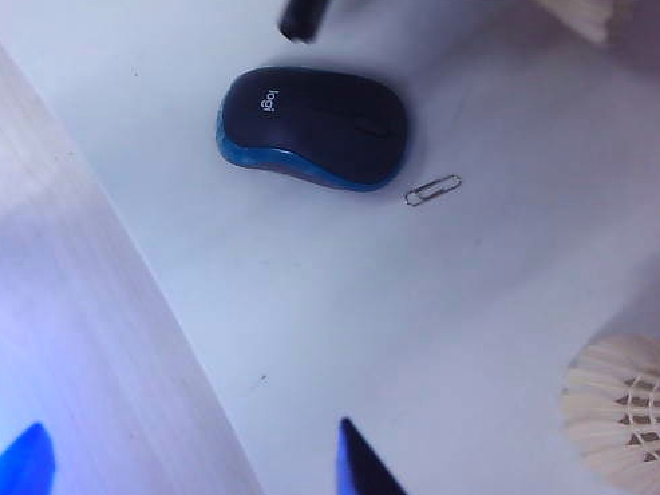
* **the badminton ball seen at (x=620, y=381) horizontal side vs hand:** right
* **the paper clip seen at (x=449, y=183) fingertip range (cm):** 23.6
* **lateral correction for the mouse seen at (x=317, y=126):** right
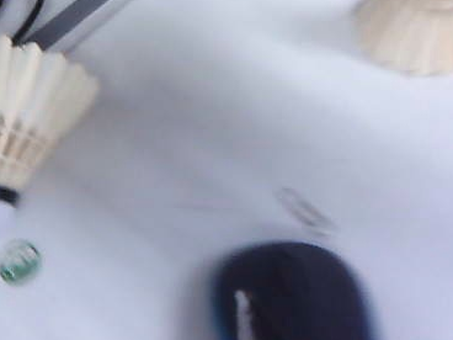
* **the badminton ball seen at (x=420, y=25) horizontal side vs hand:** right
